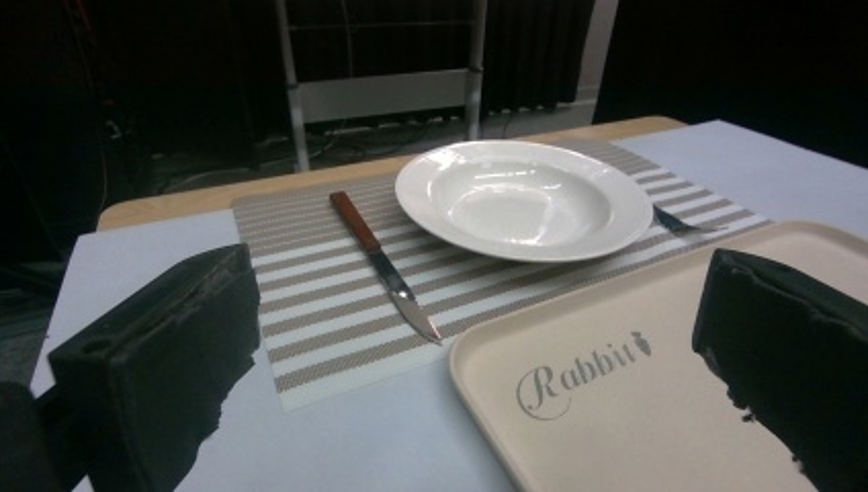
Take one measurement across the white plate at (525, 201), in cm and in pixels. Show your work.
Actual size ≈ 20.5 cm
Edge pixels: (395, 185), (649, 217)
Size in pixels = √((649 - 395)² + (217 - 185)²) = 256 px
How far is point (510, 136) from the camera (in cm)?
228.4
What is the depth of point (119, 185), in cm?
128.1
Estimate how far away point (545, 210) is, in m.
0.408
